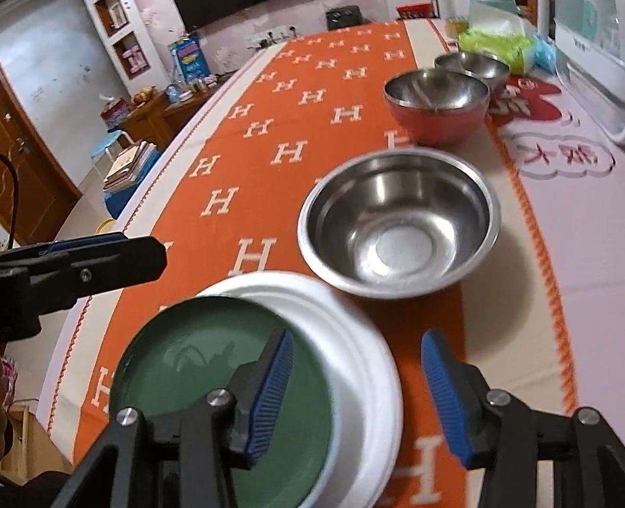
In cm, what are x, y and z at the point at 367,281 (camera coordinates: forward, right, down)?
(24.9, 4.3, 2.2)

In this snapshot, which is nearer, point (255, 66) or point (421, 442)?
point (421, 442)

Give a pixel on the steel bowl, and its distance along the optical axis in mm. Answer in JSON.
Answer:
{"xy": [397, 226], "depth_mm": 275}

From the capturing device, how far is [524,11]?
53.6 centimetres

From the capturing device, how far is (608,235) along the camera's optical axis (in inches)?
7.84

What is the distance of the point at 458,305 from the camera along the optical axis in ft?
0.71

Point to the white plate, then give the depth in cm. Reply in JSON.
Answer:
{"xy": [356, 363], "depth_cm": 20.2}

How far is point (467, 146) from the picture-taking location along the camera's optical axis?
0.32 meters

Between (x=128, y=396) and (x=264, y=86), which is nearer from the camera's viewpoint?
(x=128, y=396)

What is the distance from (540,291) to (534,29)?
1.588ft

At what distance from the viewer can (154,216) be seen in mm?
428

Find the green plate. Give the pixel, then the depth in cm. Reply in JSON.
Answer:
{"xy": [189, 357], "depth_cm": 22.7}

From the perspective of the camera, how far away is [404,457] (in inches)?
6.53

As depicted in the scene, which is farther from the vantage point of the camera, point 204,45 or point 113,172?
point 204,45

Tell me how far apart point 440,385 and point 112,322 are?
1.204ft

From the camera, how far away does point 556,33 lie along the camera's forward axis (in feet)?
0.98

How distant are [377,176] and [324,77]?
392 millimetres

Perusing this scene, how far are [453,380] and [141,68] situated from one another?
2992 millimetres

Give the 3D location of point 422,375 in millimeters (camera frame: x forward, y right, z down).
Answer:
(195, 71, 82)

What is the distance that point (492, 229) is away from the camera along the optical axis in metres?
0.19
